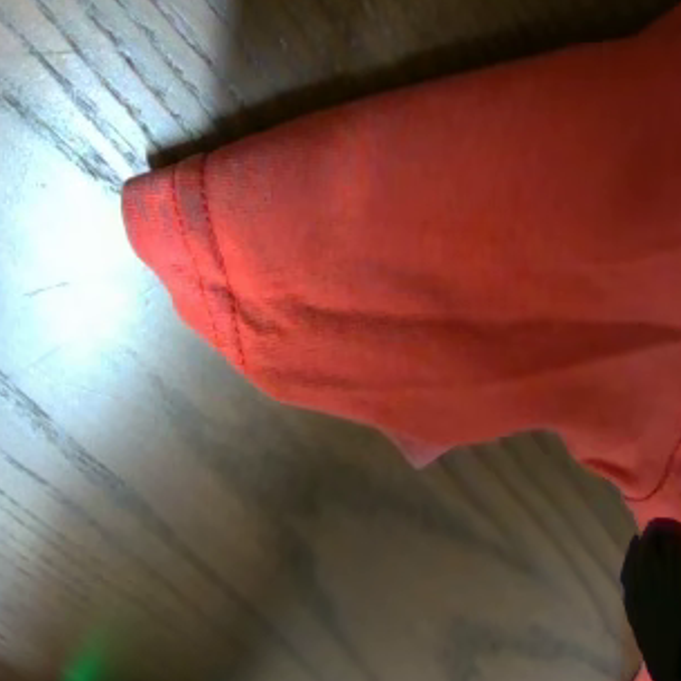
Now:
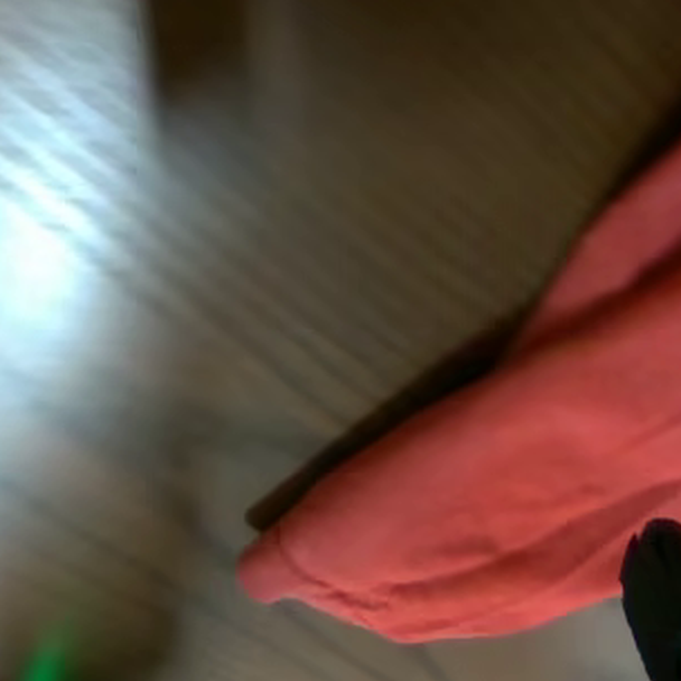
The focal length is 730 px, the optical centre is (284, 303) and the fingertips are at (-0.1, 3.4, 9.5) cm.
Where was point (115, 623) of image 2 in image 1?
[169, 631]
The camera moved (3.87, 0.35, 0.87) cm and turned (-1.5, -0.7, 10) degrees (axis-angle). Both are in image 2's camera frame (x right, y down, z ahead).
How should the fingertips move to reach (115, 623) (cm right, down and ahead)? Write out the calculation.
In image 1: (169, 631)
Lens distortion: small
Corrected for the turn = (169, 631) rotated by (1.5, 0.7, -10) degrees = (236, 622)
Shift in x = 236 - 115 = 121 px
Pixels from centre = 236 - 284 = -48 px
Depth = (focal length · move right - pixels from centre · move ahead) / shift = (730 · 3.87 - (-48) · 0.87) / 121 = (2825.1 - (-41.76)) / 121 = 2866.86 / 121 = 23.7 cm
Right of the camera = (x - centre x) · depth / focal length = (115 - 284) · 23.7 / 730 = -5.5 cm
Down from the camera = (y - centre y) · depth / focal length = (623 - 303) · 23.7 / 730 = 10.4 cm
From the fingertips = (right, down, depth) - fingertips = (-5.5, 10.4, 23.7) - (-0.1, 3.4, 9.5) = (-5.4, 7.0, 14.2) cm
If I closed now, would that point be between the fingertips? no
